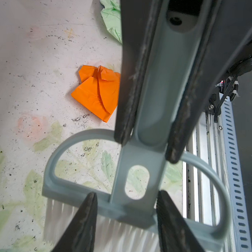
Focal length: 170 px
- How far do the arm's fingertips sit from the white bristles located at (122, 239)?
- approximately 18 mm
